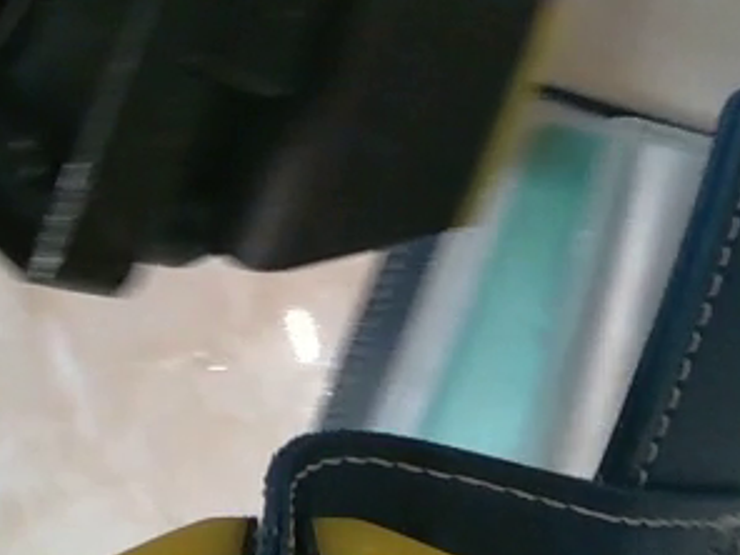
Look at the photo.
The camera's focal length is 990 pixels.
What distance separates the spot at x=381, y=143 from the camera? Answer: 12.3 cm, roughly.
Is the spot at x=121, y=471 out past 9.5 cm from the camera? Answer yes or no. Answer: Yes
I'm trying to tell which is farther from the camera, the spot at x=506, y=86 or the spot at x=103, y=288. Answer: The spot at x=506, y=86, it's more distant.
Need to know the nearer one: the spot at x=428, y=223 or the spot at x=376, y=63. Answer: That would be the spot at x=376, y=63.
If I'm looking through this camera, how far away is the spot at x=33, y=98? Answer: It's 9.4 cm away.
